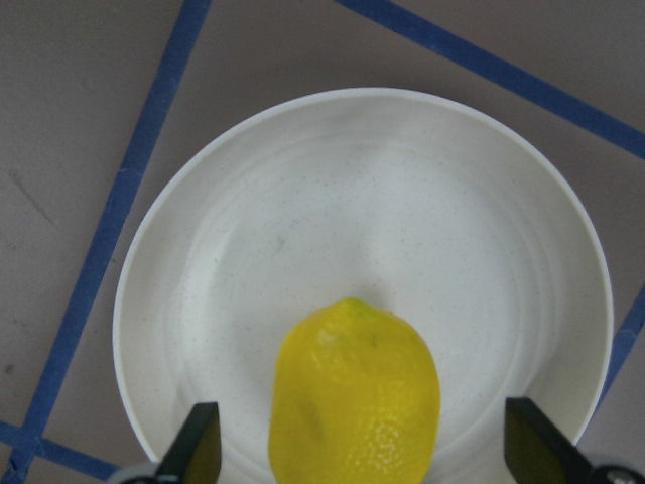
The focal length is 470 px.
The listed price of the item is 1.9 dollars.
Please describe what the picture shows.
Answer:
The picture shows a yellow lemon in a round white bowl on a greyish-brown surface marked with blue lines, with two dark gripper fingers at the lower edge.
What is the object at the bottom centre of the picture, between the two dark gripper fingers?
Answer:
The object appears to be a lemon.
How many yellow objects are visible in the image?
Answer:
There is one yellow object visible in the image.
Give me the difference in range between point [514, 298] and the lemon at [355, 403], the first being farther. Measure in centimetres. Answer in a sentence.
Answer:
Point [514, 298] is 5.9 cm farther back.
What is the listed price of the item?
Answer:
1.9 dollars.
